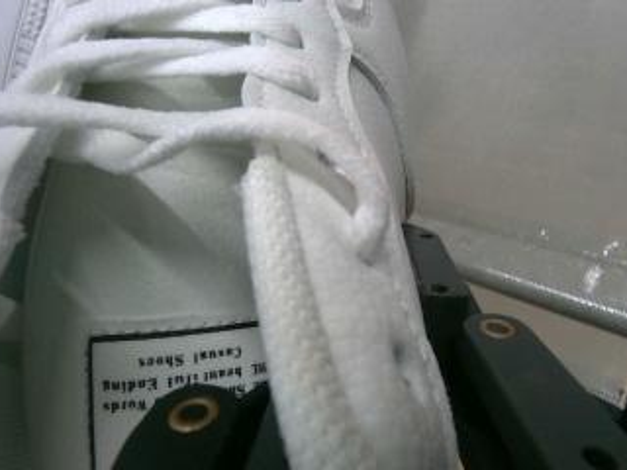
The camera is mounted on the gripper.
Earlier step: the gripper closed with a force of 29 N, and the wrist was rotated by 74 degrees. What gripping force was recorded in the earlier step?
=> 29 N
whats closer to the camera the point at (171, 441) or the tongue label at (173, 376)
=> the point at (171, 441)
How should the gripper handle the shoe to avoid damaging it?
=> It should grip the padded edge gently but securely and avoid snagging the laces.
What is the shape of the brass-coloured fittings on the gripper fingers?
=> They are ring-shaped, with a round hole in the centre.
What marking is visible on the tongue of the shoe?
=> Dark printed text inside a dark border
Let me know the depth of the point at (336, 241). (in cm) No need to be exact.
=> about 7 centimeters
